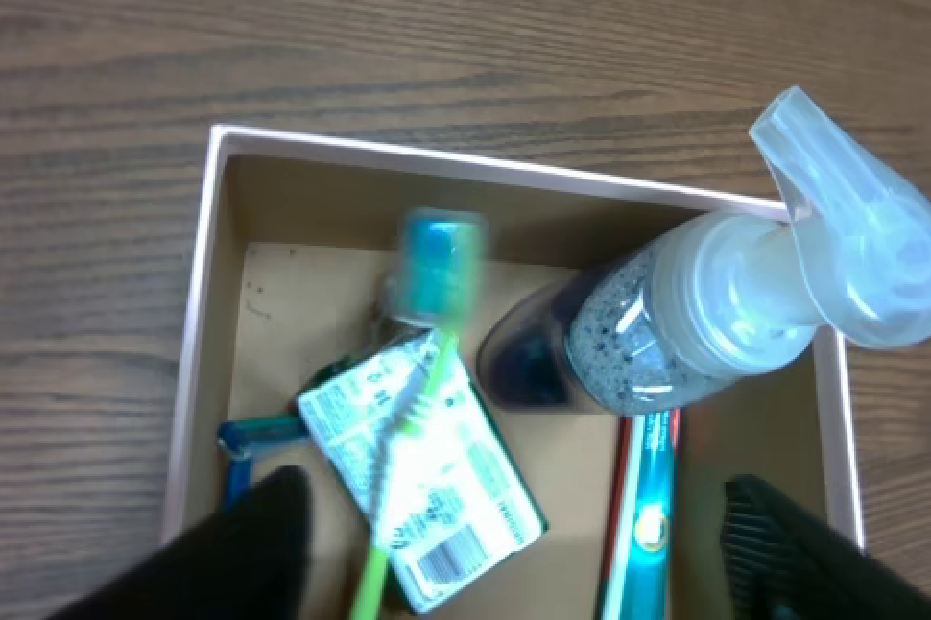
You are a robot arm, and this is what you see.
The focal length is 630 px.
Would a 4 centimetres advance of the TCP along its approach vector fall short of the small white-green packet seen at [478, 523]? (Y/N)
Y.
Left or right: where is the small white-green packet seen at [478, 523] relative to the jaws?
It's left for the small white-green packet seen at [478, 523].
